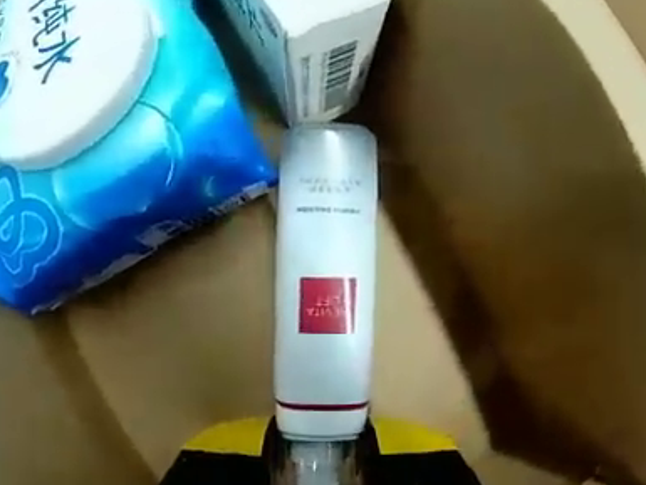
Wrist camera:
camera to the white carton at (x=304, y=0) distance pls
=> Somewhere near 2.4 inches.
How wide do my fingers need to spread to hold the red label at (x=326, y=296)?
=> Best guess: 0.6 inches.
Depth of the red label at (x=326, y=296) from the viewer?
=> It's 3.8 inches away.
